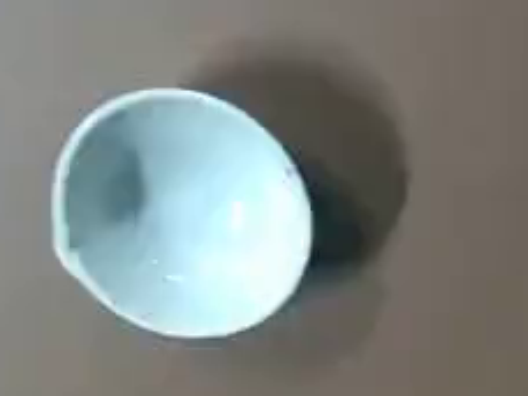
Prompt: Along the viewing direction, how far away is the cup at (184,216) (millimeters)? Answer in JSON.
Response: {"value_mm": 241}

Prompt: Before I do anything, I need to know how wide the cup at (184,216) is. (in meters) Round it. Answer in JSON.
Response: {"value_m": 0.07}

